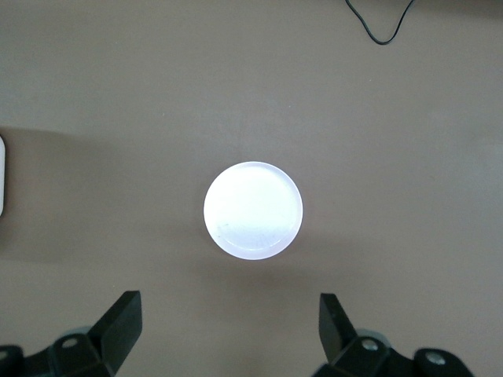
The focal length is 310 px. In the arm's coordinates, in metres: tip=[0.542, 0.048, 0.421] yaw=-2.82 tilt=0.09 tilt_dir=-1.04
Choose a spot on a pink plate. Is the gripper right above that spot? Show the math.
Pink plate: pixel (253, 211)
Going straight down, the gripper lands at: (249, 214)
Gap right in the image ≈ 0.007 m
Gap up in the image ≈ 0.005 m
Image right, in the arm's axes = (cos(yaw), sin(yaw)) = (cos(-2.82), sin(-2.82)) = (-0.949, -0.316)
Image up, in the arm's axes = (-sin(yaw), cos(yaw)) = (0.316, -0.949)
Move = gap right × image right + gap up × image up = 0.007 × (-0.949, -0.316) + 0.005 × (0.316, -0.949) = (-0.005, -0.007) m
Target = tip + move = (0.542, 0.048) + (-0.005, -0.007) = (0.537, 0.041) m
Length of the move = √((-0.005)² + (-0.007)²) = 0.009 m
Lined up (within 0.02 m)? 0.009 < 0.02, so yes
